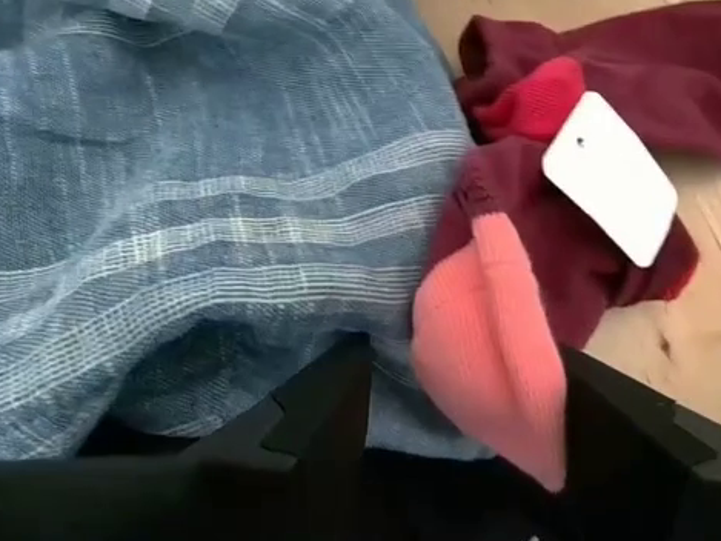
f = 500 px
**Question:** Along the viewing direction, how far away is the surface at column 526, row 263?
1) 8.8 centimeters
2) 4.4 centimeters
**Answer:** 1

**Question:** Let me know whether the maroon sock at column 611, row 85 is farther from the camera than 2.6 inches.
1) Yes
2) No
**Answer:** 1

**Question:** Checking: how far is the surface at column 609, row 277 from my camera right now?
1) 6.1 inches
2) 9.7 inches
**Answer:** 1

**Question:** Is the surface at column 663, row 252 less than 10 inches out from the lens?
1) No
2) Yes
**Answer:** 2

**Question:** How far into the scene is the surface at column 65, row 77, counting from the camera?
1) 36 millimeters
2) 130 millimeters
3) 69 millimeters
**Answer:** 2

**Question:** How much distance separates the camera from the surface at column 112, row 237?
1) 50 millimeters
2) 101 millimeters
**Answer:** 2

